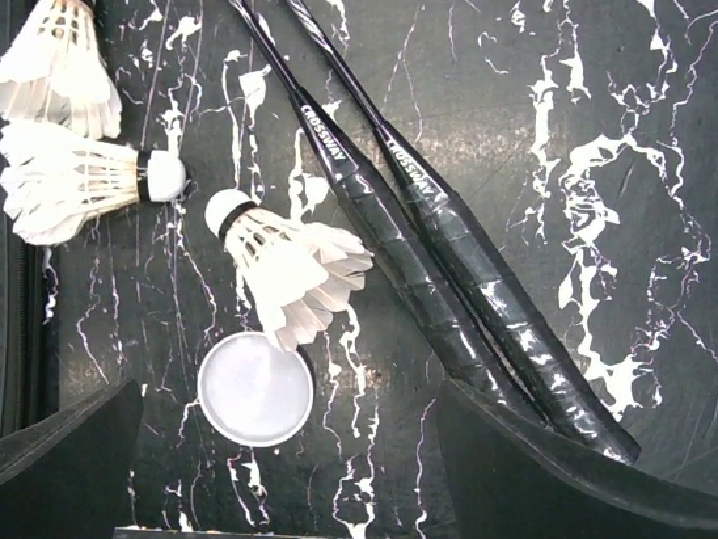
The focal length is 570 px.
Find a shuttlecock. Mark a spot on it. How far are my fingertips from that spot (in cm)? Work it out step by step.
Where the fingertips would meet: pixel (286, 396), depth ≈ 14.9 cm
Shuttlecock: pixel (302, 261), depth ≈ 25.2 cm
Forward = object depth - fingertip depth = 25.2 - 14.9 = 10.3 cm
Right of the fingertips ≈ 0.6 cm
Down from the fingertips ≈ -4.6 cm
Straight-line distance = sqrt(forward^2 + right^2 + down^2) = sqrt(10.3^2 + 0.6^2 + (-4.6)^2) = 11.3 cm
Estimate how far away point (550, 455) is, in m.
0.094
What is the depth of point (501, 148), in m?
0.280
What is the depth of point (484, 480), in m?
0.114
